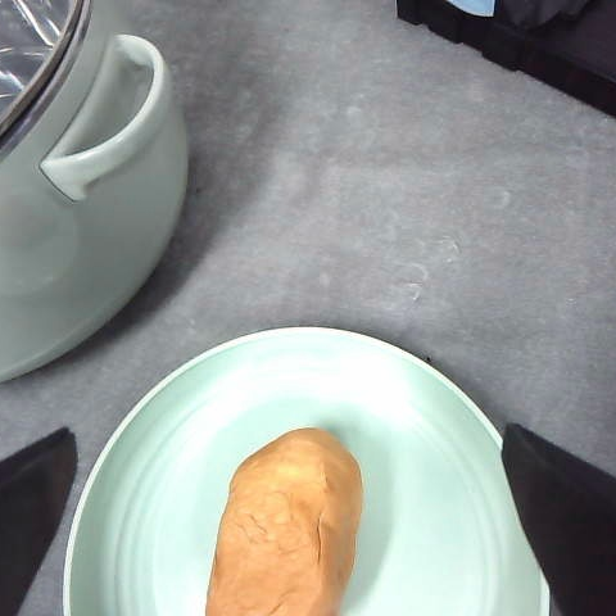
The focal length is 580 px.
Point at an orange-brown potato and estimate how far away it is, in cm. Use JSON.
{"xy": [285, 540], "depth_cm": 21.4}
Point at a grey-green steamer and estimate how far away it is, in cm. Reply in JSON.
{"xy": [23, 245], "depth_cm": 24.3}
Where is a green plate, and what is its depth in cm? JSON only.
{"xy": [433, 425], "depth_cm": 26.8}
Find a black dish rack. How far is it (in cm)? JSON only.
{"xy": [587, 53], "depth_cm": 33.9}
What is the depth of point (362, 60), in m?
0.386
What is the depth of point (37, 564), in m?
0.099
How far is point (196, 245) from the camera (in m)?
0.348
